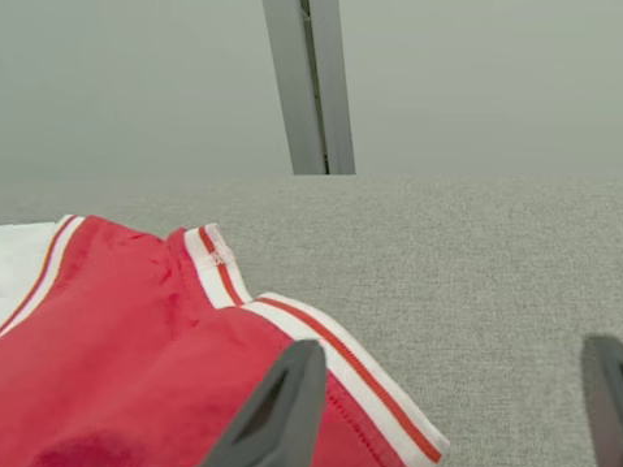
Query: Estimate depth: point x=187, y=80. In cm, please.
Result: about 77.6 centimeters
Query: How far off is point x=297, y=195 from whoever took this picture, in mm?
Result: about 437 millimeters
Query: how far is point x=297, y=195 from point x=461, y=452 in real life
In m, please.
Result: about 0.249 meters
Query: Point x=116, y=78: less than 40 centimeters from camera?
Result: no
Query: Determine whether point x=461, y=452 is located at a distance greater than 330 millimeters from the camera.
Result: no
